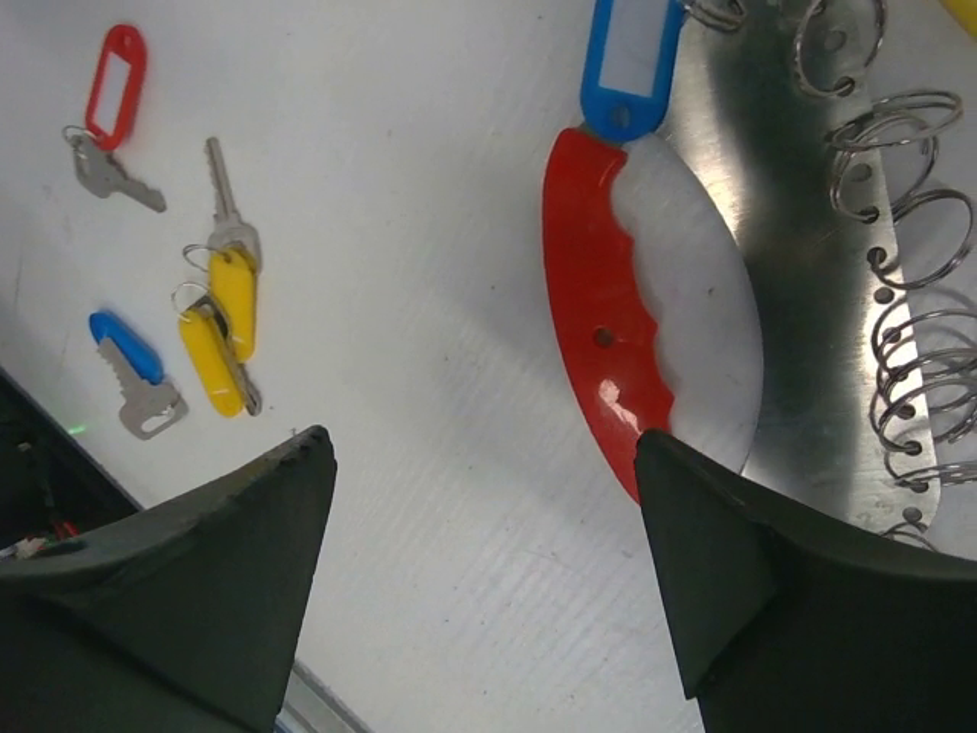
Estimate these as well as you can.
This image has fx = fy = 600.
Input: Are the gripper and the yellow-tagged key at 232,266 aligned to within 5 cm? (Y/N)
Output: N
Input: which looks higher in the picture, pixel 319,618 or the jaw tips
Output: The jaw tips
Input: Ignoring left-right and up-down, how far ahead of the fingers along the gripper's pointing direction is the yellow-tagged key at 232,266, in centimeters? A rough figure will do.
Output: 10 cm
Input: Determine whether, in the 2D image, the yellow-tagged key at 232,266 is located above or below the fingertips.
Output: Above
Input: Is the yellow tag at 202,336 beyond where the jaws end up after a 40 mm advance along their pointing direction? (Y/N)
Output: Y
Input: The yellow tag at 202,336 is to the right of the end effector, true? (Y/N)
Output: N
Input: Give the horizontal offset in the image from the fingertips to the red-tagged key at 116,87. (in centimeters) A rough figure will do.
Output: Left 15 cm
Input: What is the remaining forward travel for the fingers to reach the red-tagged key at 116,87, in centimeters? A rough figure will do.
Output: 16 cm
